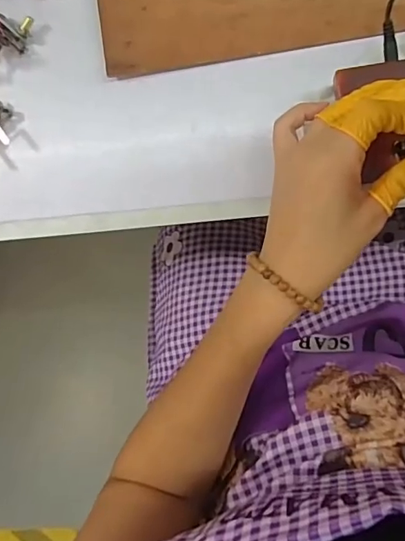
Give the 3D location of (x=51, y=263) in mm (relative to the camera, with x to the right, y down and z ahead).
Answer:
(-438, -24, 1443)

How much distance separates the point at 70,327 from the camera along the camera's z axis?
1.540m

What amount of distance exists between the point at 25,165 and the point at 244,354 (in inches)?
8.91

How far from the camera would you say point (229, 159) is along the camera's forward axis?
0.353 meters

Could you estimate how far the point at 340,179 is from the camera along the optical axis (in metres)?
0.253

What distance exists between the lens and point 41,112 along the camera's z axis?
372 millimetres

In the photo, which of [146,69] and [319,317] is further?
[319,317]

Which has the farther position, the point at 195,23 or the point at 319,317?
the point at 319,317

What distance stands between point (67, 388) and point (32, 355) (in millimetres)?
160

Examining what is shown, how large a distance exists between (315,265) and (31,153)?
24.2cm

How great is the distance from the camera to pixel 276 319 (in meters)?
0.293

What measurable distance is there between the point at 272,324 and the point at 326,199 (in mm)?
83

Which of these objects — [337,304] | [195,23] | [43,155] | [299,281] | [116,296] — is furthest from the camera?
[116,296]

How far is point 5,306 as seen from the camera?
4.626 feet

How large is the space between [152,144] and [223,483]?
0.865ft

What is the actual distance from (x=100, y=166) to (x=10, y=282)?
3.676 feet

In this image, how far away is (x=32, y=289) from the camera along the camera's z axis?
1.442 metres

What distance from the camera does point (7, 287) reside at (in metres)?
1.392

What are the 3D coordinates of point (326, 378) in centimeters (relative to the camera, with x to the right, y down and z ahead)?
(9.8, 8.4, 39.0)

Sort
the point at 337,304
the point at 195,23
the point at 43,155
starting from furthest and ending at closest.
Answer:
the point at 337,304 > the point at 43,155 > the point at 195,23

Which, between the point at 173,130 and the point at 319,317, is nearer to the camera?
the point at 173,130

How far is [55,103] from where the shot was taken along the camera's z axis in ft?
1.206

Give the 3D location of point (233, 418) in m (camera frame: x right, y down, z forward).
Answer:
(0.023, 0.105, 0.366)
